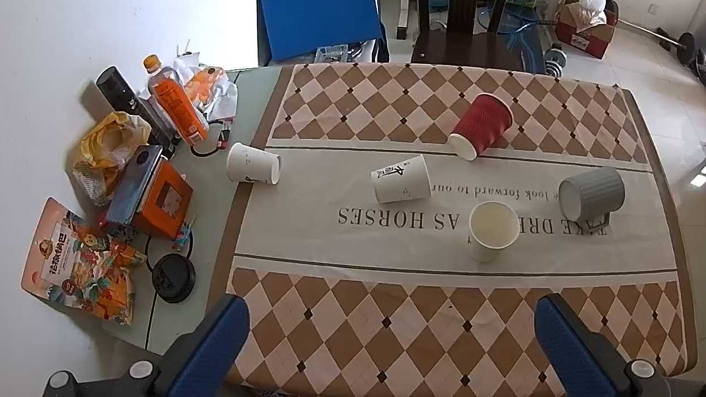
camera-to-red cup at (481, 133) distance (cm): 59
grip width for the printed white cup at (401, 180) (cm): 6
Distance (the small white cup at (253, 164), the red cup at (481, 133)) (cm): 41
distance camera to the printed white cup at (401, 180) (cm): 55
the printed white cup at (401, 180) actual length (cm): 9
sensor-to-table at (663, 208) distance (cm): 57
